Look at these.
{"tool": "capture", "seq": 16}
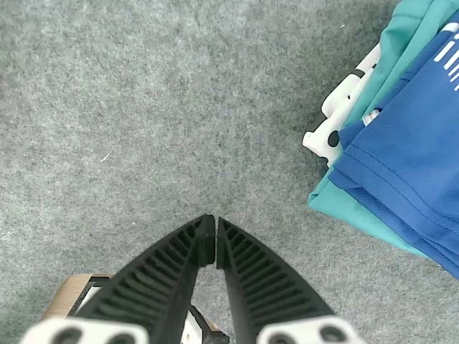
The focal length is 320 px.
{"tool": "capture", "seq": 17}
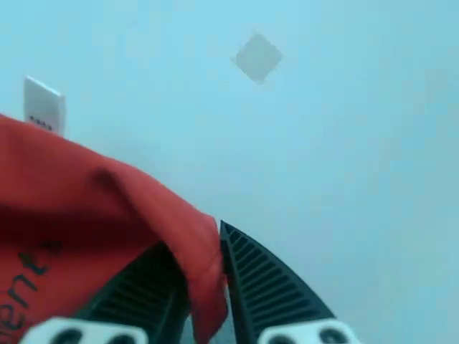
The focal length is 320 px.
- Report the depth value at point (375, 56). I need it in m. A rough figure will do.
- 0.52 metres
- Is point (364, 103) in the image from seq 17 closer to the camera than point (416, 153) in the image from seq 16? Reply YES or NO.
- NO
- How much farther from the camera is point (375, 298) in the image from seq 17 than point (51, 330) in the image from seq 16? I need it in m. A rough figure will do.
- 0.62 metres
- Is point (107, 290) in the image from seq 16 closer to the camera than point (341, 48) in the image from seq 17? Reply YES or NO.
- YES
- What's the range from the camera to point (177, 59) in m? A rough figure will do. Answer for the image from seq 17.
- 0.53 metres
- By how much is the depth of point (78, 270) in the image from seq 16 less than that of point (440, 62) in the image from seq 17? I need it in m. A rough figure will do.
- 0.28 metres
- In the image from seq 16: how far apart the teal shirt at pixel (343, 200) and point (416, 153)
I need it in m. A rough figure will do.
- 0.05 metres
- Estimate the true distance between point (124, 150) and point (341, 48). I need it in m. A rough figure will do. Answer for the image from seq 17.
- 0.41 metres
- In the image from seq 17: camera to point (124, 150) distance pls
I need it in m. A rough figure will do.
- 0.60 metres
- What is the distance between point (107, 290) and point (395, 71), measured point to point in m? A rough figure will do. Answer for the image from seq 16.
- 0.19 metres
